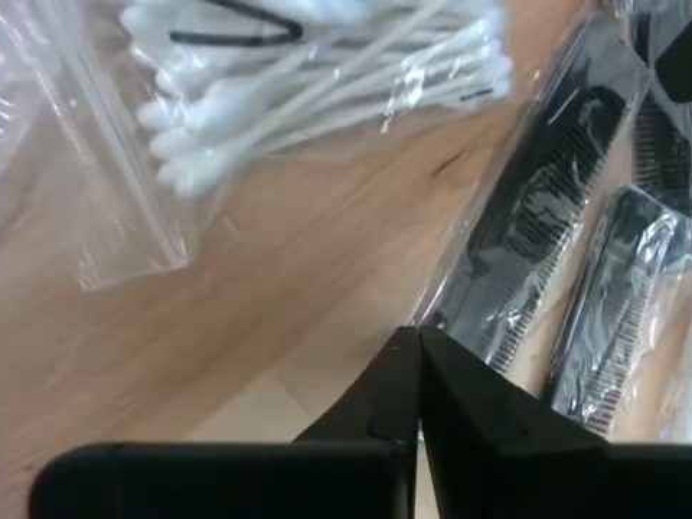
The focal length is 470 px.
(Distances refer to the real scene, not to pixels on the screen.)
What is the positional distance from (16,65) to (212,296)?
0.158 feet

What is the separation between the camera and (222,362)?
0.094 m

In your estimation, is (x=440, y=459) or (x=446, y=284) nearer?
(x=440, y=459)

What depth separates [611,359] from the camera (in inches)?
5.61

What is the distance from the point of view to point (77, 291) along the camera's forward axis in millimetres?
83

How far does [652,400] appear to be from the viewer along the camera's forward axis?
0.154 meters

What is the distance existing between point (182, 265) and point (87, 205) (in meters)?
0.019

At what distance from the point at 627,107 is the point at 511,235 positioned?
0.061 m

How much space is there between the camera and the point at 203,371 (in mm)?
93

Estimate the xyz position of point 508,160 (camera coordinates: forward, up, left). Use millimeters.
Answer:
(120, 26, -43)

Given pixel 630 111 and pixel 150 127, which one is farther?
pixel 630 111

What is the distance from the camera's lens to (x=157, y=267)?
8.8 centimetres

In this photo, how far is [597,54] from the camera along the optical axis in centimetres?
13.1

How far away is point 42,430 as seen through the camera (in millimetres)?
83

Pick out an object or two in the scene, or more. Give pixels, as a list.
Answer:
- cotton-swab bag (307, 72)

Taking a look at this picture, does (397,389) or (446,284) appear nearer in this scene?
(397,389)

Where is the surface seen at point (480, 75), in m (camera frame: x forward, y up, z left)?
(0.102, 0.041, -0.030)

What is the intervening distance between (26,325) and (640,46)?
0.568 feet
